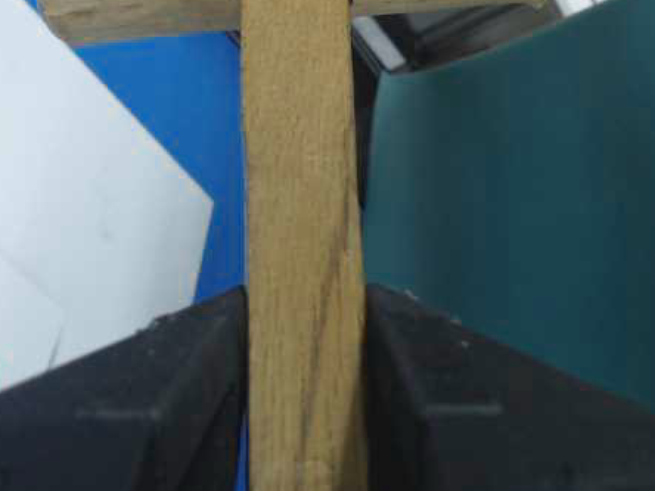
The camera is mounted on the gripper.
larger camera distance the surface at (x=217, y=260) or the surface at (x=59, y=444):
surface at (x=217, y=260)
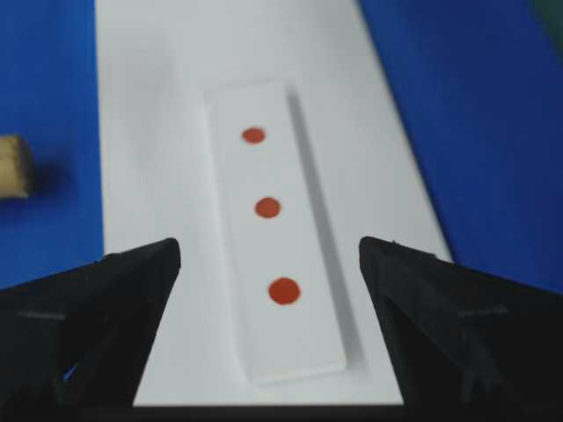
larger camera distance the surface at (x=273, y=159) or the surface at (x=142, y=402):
surface at (x=273, y=159)
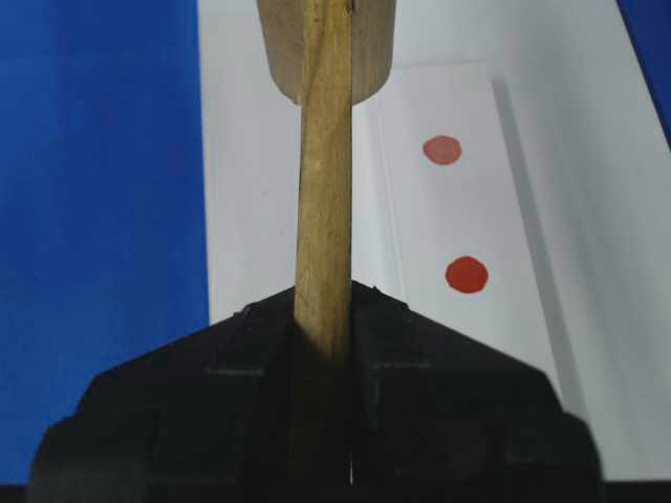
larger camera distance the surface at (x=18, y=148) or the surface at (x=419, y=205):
surface at (x=18, y=148)
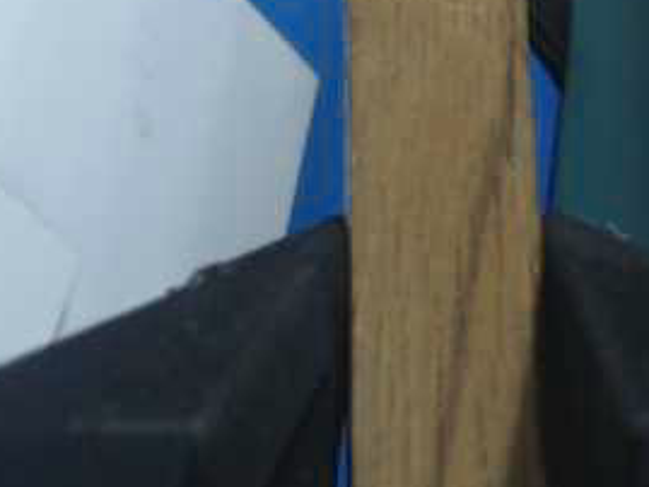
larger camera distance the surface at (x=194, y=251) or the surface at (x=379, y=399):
surface at (x=194, y=251)
